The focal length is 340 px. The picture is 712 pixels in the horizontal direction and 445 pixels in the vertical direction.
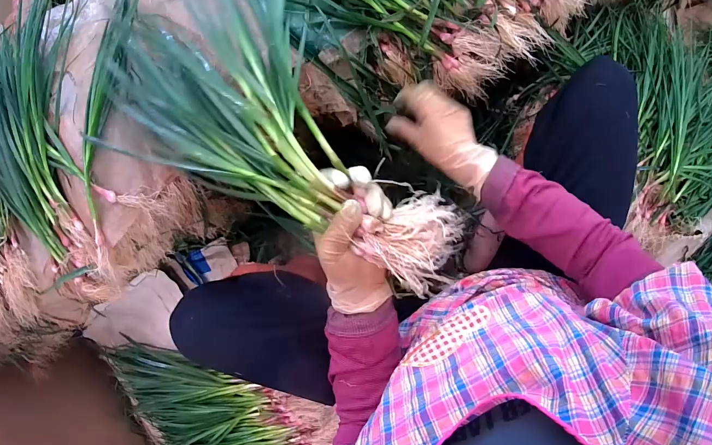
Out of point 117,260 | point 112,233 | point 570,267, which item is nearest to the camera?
point 570,267

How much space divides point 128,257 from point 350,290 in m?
0.388

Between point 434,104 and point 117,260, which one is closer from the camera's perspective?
point 434,104

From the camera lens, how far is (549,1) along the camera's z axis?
15.50 inches

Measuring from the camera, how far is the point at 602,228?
12.37 inches

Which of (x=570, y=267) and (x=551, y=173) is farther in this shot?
(x=551, y=173)

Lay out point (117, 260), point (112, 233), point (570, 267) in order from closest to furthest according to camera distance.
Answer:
point (570, 267), point (112, 233), point (117, 260)

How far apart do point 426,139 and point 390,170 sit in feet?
0.797

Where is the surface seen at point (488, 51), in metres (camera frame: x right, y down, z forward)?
(0.211, -0.263, 0.448)

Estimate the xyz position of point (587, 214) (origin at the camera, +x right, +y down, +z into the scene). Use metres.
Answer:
(0.271, -0.003, 0.327)

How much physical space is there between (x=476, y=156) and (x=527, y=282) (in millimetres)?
170

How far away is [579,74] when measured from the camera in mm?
391

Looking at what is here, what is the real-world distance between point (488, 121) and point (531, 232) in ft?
1.188

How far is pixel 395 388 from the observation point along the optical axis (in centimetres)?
30.8

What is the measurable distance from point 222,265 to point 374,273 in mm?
423

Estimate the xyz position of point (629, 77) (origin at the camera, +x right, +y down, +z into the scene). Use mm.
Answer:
(429, -210, 354)

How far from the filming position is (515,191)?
366 mm

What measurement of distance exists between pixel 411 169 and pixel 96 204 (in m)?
0.568

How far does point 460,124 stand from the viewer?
0.403 metres

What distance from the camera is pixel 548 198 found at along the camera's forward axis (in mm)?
352

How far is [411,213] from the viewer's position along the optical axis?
33.2 cm

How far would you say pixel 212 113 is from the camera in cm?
33.2
